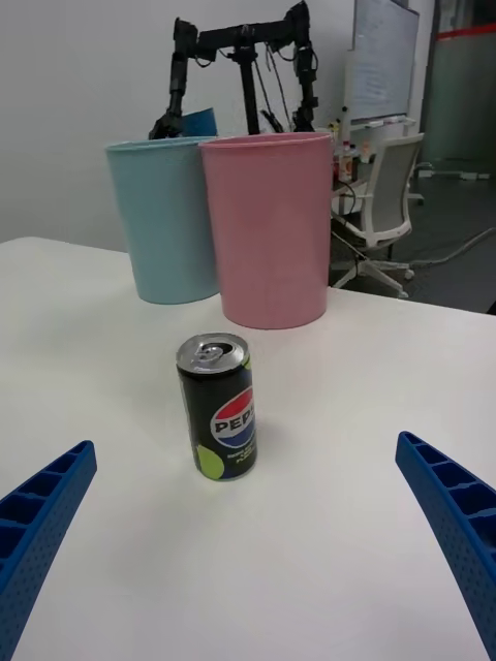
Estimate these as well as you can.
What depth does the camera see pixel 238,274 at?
19.8 inches.
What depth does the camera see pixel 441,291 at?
102.9 inches.
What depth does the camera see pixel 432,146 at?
250.1 inches.
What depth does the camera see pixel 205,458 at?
11.9 inches.
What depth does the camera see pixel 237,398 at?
11.0 inches.
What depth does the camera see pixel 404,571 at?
9.5 inches.
